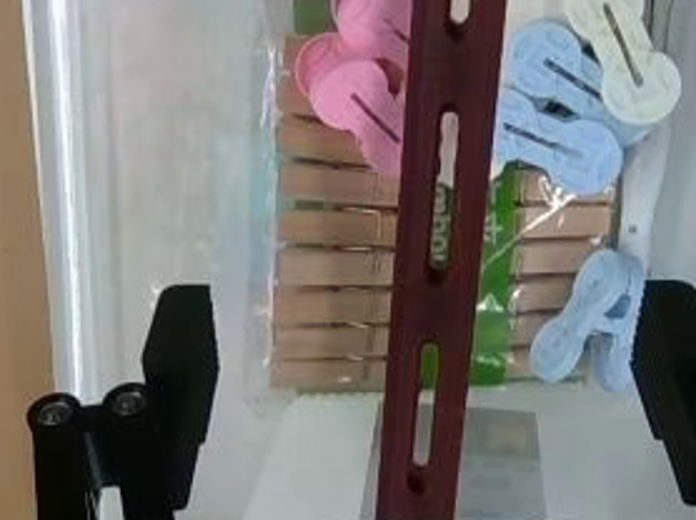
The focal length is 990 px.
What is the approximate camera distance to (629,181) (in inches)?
14.35

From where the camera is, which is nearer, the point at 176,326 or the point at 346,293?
the point at 176,326

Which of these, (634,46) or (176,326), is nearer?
(176,326)

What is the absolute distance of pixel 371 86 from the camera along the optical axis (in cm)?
32.8

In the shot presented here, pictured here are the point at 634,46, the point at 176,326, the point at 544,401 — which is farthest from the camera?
the point at 544,401

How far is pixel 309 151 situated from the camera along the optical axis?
1.177 feet

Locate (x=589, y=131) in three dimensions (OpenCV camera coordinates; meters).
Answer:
(0.082, -0.044, 0.332)

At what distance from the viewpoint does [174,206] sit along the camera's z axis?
0.38 metres

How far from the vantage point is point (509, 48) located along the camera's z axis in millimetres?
329

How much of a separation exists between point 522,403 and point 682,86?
0.14 m

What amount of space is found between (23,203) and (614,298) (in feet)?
0.87

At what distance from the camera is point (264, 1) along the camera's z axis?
1.167ft

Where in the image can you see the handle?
[451, 111]

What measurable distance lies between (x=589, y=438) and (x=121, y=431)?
268 mm

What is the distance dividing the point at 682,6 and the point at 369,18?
116 millimetres

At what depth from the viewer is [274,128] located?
0.36 m

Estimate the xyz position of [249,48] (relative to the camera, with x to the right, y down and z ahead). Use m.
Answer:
(-0.037, -0.079, 0.363)

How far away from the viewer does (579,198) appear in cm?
35.8
